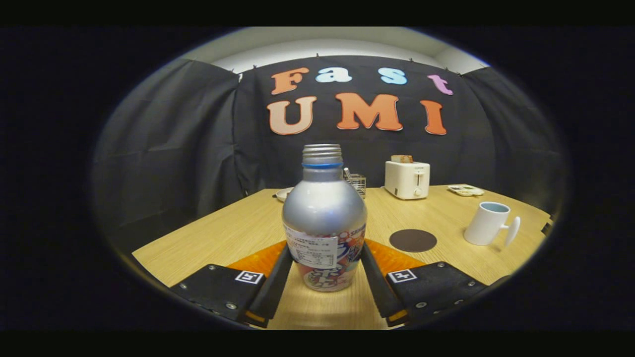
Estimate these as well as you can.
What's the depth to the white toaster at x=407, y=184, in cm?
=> 48.8 cm
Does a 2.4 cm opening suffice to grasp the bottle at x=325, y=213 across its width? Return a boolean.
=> false
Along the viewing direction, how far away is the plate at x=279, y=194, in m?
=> 0.607 m
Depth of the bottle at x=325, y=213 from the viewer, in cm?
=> 9.7 cm
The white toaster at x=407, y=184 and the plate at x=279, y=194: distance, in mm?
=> 464 mm
